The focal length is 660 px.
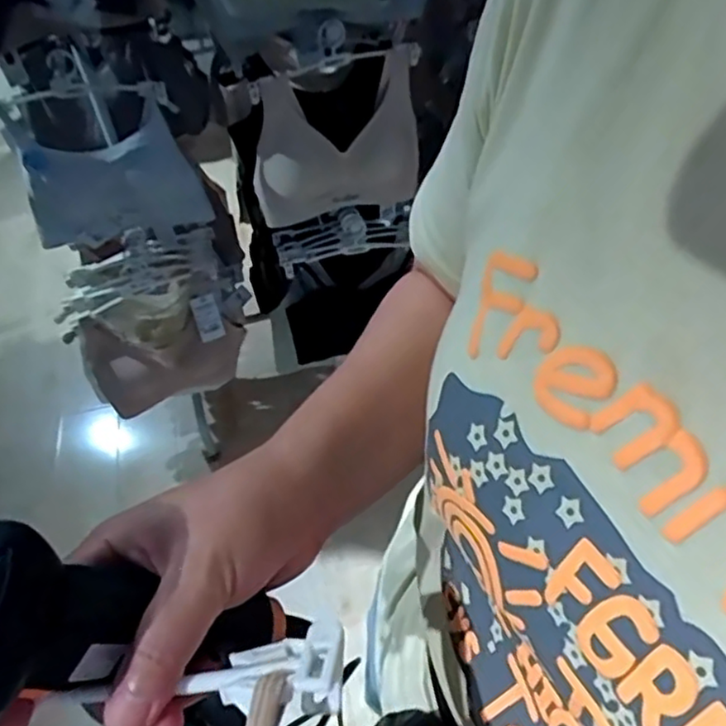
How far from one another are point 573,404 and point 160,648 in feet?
0.53

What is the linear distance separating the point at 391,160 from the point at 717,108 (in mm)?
1023

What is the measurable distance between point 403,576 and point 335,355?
1024 mm

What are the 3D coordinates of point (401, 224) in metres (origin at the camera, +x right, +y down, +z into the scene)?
(0.075, -0.272, 1.299)

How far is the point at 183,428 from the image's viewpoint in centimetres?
188.7

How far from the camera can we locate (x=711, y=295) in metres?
0.17

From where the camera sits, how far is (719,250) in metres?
0.17

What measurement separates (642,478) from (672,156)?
0.09m

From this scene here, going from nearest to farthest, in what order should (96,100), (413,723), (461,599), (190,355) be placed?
(461,599)
(413,723)
(96,100)
(190,355)

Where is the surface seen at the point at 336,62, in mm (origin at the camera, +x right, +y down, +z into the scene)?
(-42, -475, 1047)

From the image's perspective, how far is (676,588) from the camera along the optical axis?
180 mm

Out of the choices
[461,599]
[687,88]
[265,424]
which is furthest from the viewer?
[265,424]

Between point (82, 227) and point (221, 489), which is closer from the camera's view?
point (221, 489)

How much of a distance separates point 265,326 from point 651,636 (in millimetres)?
1593

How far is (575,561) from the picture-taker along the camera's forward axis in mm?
202

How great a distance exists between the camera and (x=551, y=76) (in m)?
0.22

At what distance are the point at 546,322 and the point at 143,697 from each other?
18.6 centimetres

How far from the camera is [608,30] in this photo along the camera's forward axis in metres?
0.20

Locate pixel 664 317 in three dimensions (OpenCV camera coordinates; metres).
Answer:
(0.084, -0.013, 0.185)

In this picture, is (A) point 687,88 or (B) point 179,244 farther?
(B) point 179,244

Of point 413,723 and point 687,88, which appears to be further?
point 413,723

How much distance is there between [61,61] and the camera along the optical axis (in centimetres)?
103.9

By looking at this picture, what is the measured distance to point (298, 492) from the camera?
0.886 ft
